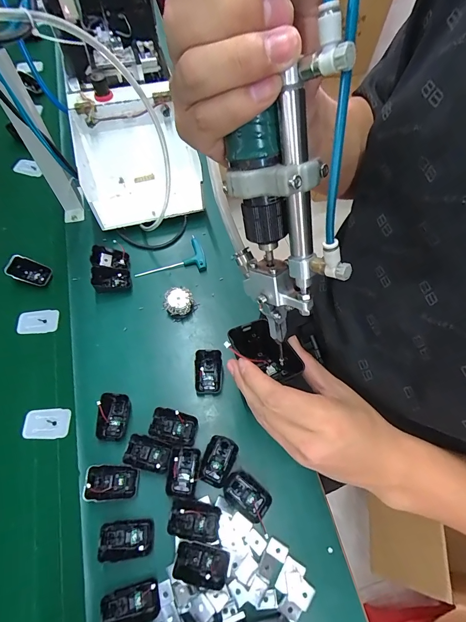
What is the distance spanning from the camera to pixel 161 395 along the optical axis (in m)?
0.54

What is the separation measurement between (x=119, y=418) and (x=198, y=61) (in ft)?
1.60

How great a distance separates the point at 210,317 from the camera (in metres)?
0.60

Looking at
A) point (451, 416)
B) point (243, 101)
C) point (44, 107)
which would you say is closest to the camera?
point (243, 101)

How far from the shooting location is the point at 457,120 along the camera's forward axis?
189 mm

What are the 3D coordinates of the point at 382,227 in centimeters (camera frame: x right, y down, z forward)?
(12.4, -7.0, 27.0)

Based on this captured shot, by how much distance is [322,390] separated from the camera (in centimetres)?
25.8

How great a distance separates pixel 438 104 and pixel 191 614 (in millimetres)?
580

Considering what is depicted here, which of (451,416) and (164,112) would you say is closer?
(451,416)

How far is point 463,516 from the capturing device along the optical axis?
23.6cm

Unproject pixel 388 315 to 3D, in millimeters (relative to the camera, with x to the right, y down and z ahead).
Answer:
(131, 4, 273)

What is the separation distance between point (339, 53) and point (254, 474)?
51.9 cm

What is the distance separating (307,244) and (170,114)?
630 mm

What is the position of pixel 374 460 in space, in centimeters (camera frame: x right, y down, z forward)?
(10.2, 10.8, 23.3)

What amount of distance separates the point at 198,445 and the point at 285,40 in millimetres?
512

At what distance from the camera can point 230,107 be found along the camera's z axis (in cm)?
14.7

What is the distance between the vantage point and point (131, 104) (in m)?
0.64

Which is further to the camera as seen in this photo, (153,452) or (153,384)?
(153,384)

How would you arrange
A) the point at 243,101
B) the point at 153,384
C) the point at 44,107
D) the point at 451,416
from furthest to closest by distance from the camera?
the point at 44,107 → the point at 153,384 → the point at 451,416 → the point at 243,101

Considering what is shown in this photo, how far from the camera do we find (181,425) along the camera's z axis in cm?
50.8

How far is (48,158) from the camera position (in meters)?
0.58

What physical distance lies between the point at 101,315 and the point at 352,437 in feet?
1.63

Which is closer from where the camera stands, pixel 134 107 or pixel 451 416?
pixel 451 416
